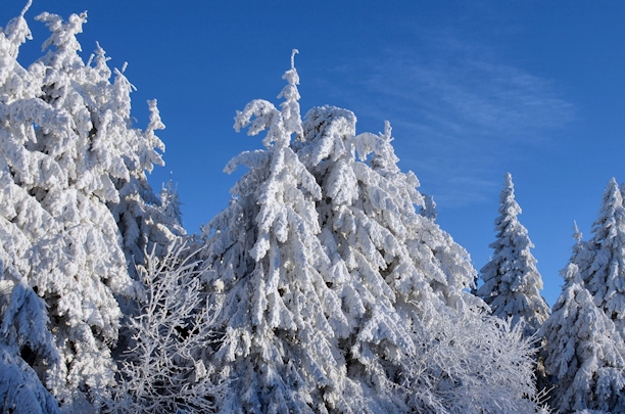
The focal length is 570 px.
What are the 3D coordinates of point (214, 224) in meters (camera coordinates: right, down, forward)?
(-2.78, 0.53, 17.09)

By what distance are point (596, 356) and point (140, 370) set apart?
2382 cm

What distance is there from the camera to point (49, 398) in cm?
1278

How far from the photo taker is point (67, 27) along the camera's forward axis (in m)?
17.9

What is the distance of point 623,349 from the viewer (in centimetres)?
2909

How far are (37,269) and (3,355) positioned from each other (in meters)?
2.11

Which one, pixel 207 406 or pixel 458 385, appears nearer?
pixel 207 406

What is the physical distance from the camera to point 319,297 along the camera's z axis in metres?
16.2

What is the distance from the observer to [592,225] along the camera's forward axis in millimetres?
32863

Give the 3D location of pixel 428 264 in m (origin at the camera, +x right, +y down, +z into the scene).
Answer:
(4.11, 2.02, 19.76)

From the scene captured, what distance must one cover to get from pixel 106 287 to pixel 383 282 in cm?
800

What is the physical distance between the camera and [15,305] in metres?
13.3

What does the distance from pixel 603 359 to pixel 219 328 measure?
2242 cm

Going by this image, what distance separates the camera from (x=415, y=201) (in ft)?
72.1

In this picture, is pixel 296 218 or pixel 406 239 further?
pixel 406 239

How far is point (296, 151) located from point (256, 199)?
10.9 ft

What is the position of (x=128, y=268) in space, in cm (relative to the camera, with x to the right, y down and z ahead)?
(-564, 194, 1845)

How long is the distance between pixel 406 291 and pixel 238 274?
18.5ft

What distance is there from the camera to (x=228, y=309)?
15997 millimetres

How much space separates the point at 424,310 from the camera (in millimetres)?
18588
